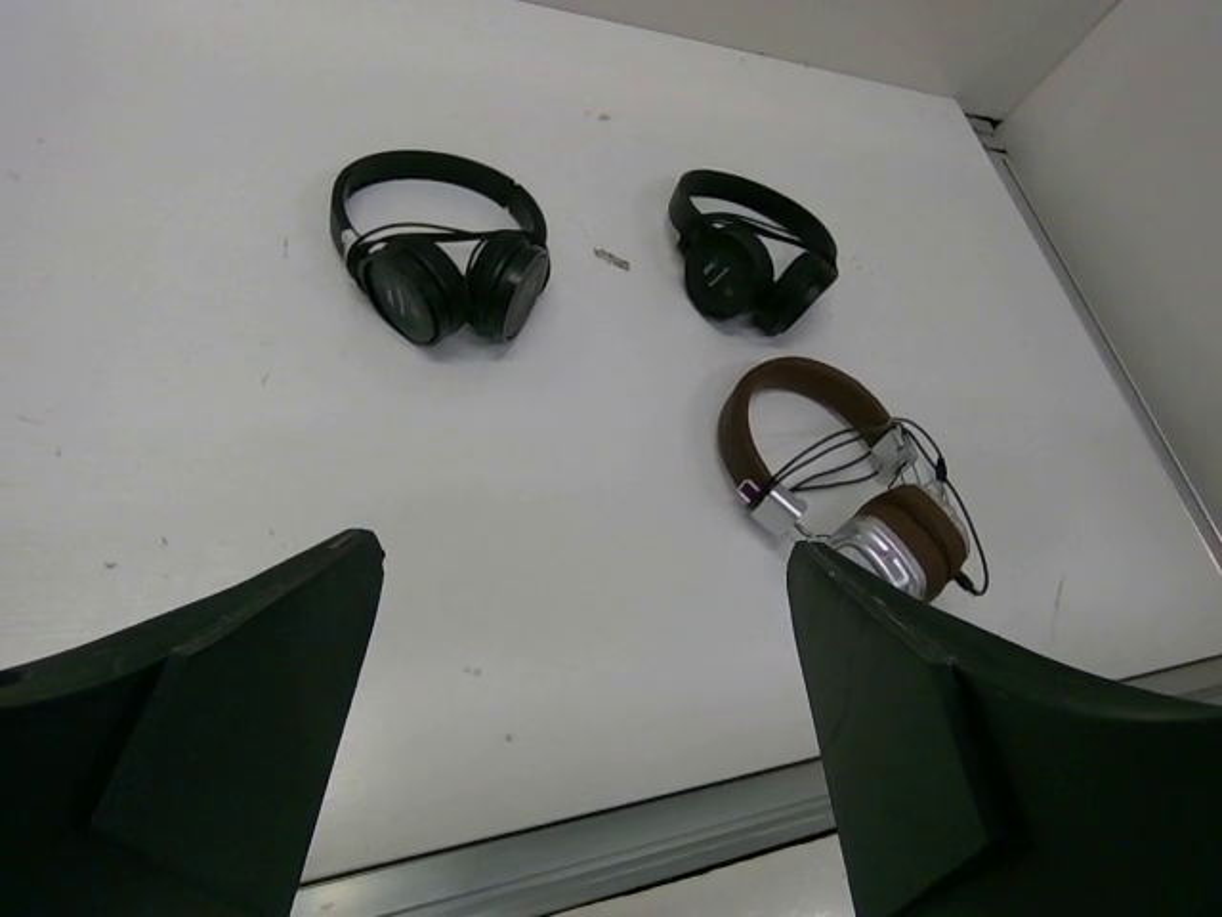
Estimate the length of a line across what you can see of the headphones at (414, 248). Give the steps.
Actual size ~ 13.3 cm
Edge pixels: (337, 248), (545, 248)
Size in the image = 545 - 337 = 208 px
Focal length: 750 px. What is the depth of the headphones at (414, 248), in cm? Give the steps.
Depth = focal length * actual size / size in the image = 750 * 13.3 / 208 = 48.0 cm
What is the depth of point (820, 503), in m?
0.555
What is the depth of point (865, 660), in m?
0.102
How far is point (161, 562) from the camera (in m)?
0.380
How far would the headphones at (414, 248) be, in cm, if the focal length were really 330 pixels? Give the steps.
Depth = focal length * actual size / size in the image = 330 * 13.3 / 208 = 21.1 cm
